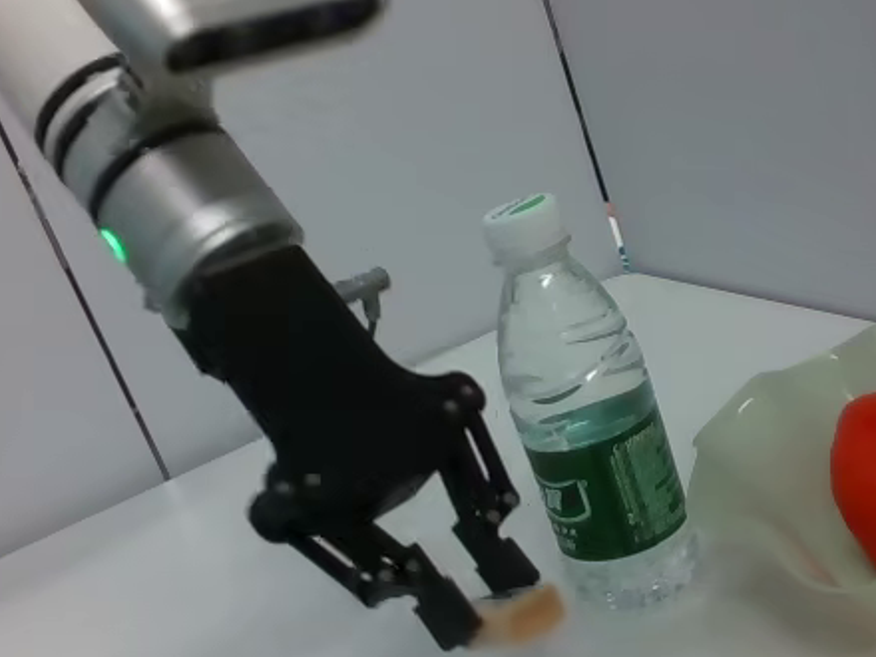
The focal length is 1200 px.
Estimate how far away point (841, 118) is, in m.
0.675
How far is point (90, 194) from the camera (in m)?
0.385
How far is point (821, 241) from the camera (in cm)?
74.2
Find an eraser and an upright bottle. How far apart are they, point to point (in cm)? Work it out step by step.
Eraser: at (524, 620), depth ≈ 39.9 cm
Upright bottle: at (590, 419), depth ≈ 48.1 cm
Difference in the image plane ≈ 7.0 cm
Depth difference = 48.1 - 39.9 = 8.2 cm
Total distance = √(difference in the image plane² + depth difference²) = √(7.0² + 8.2²) = 10.8 cm
